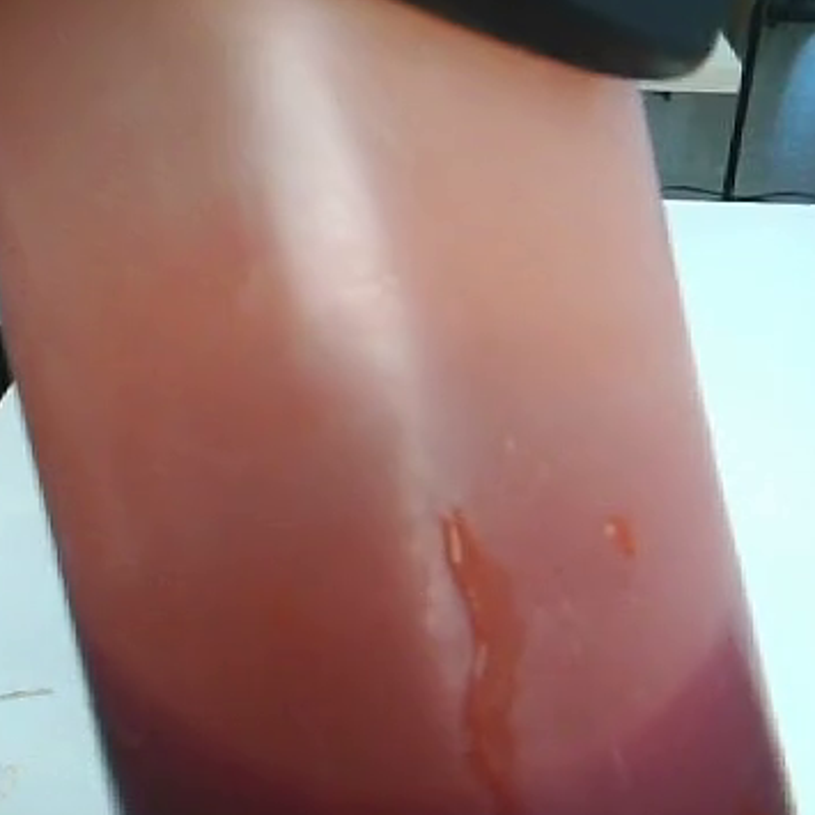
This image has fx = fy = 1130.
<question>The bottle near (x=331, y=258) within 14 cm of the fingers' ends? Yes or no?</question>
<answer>Yes.</answer>
